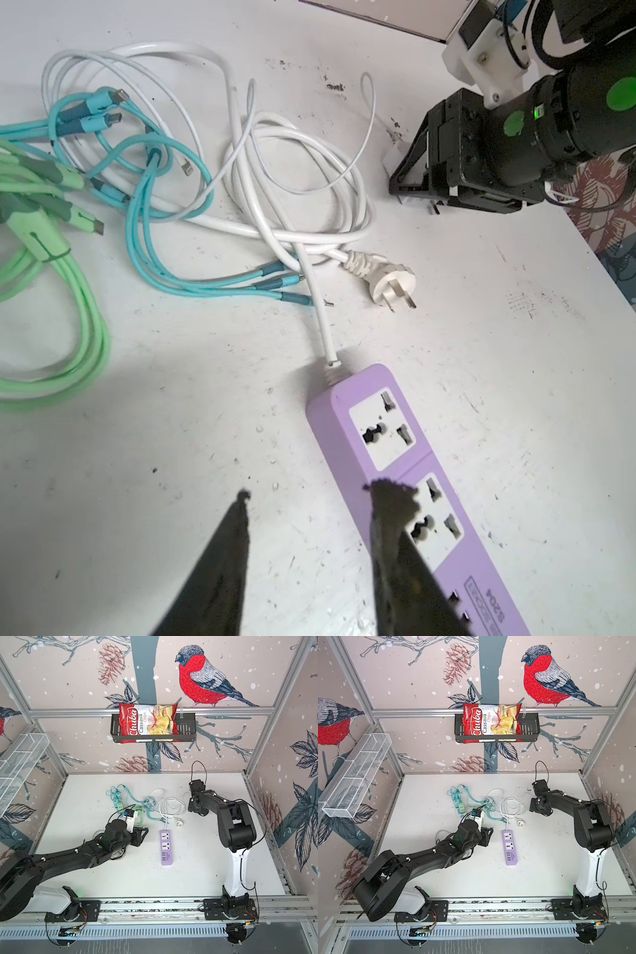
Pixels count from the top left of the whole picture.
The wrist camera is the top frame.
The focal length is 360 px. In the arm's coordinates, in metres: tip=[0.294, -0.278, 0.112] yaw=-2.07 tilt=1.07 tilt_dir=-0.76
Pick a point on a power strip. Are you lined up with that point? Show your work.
Power strip: at (396, 451)
Spot straight below the gripper: (215, 528)
Error right in the image ≈ 0.087 m
Error up in the image ≈ 0.034 m
Image right, in the arm's axes = (cos(yaw), sin(yaw)) = (cos(-2.07), sin(-2.07)) = (-0.479, -0.878)
Image up, in the arm's axes = (-sin(yaw), cos(yaw)) = (0.878, -0.479)
Move = error right * image right + error up * image up = 0.087 * (-0.479, -0.878) + 0.034 * (0.878, -0.479) = (-0.012, -0.093) m
Target = tip + move = (0.294, -0.278) + (-0.012, -0.093) = (0.282, -0.371) m
Length of the move = sqrt((-0.012)^2 + (-0.093)^2) = 0.094 m
Lined up (within 0.02 m)? 0.094 >= 0.02, so no
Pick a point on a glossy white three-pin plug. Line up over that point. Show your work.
Glossy white three-pin plug: at (392, 279)
Spot straight below the gripper: (215, 528)
Error right in the image ≈ 0.104 m
Error up in the image ≈ 0.148 m
Image right, in the arm's axes = (cos(yaw), sin(yaw)) = (cos(-2.07), sin(-2.07)) = (-0.479, -0.878)
Image up, in the arm's axes = (-sin(yaw), cos(yaw)) = (0.878, -0.479)
Move = error right * image right + error up * image up = 0.104 * (-0.479, -0.878) + 0.148 * (0.878, -0.479) = (0.080, -0.162) m
Target = tip + move = (0.294, -0.278) + (0.080, -0.162) = (0.374, -0.440) m
Length of the move = sqrt(0.080^2 + (-0.162)^2) = 0.181 m
Lined up before the move (within 0.02 m)? 0.181 >= 0.02, so no
